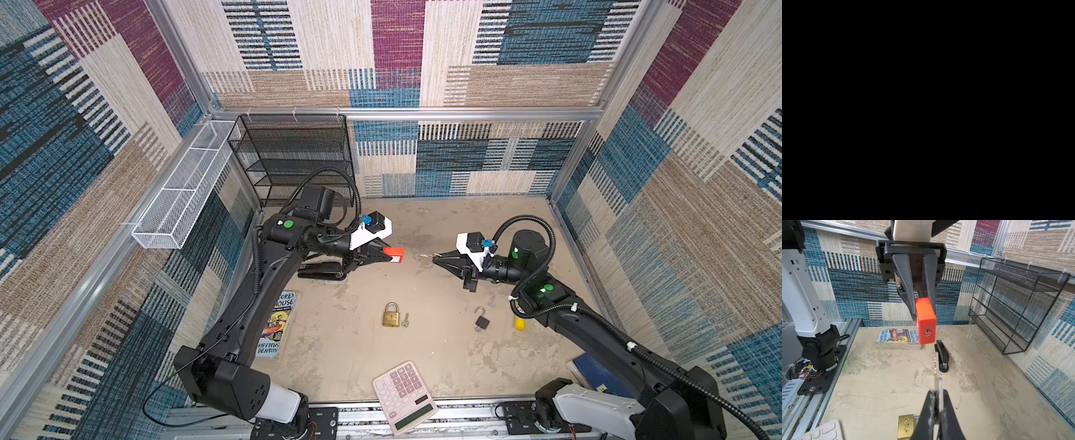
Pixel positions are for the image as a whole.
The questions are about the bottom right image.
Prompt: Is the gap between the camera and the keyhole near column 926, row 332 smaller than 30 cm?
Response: yes

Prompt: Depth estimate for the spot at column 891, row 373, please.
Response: Its depth is about 46.5 cm.

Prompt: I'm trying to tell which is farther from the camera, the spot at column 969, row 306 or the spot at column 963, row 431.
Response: The spot at column 969, row 306 lies farther out.

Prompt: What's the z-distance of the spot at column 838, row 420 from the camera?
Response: Looks like 32.9 cm.

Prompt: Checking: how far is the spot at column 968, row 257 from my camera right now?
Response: Close to 63.9 cm.

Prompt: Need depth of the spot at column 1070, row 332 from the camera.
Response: Depth: 38.6 cm.

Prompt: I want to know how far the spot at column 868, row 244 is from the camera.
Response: Roughly 56.5 cm.

